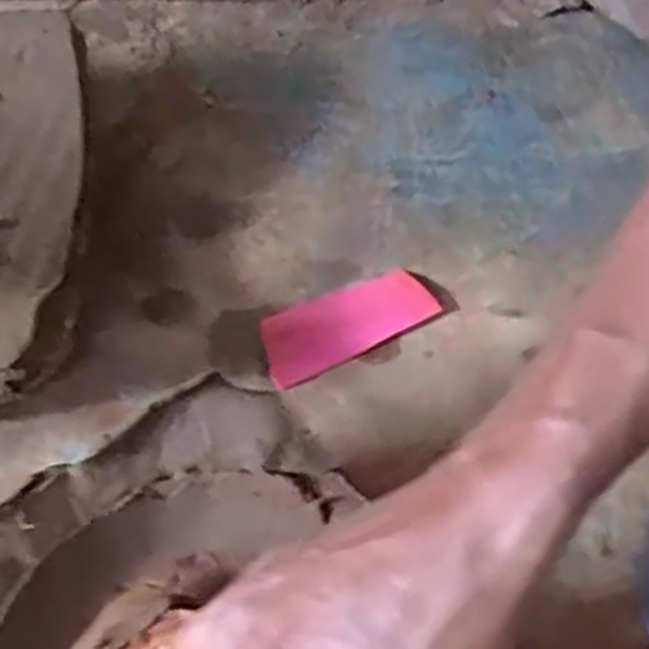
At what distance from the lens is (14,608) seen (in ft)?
1.311

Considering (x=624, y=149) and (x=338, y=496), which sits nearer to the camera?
(x=338, y=496)

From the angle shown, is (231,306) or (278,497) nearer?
(278,497)

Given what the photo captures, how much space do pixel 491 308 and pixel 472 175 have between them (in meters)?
0.122

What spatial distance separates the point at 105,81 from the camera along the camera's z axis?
714mm

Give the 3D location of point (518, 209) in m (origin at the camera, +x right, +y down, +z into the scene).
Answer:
(0.131, -0.078, 0.642)

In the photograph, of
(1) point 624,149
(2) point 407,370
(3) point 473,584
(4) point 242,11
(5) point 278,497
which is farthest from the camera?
(4) point 242,11

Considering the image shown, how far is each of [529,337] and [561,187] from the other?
0.455ft

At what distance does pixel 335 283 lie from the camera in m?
0.596

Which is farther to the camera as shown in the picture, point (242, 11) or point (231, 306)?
point (242, 11)

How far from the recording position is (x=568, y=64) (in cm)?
74.1

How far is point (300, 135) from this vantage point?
69.0cm

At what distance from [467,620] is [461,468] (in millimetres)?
48

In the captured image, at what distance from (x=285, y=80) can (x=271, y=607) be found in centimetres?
50.6

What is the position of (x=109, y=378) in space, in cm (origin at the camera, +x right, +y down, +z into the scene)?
(-12.3, 3.1, 55.1)

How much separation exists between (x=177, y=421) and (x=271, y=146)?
0.305 m

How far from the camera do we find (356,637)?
30.0 cm

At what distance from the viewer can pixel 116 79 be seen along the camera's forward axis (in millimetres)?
720

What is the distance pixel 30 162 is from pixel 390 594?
0.377 m

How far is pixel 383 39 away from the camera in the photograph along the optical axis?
762mm

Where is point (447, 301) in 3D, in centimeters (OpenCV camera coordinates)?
(7.5, -1.4, 58.5)

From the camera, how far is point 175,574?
1.418 feet

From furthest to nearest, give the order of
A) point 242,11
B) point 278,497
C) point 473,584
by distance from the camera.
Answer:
point 242,11
point 278,497
point 473,584
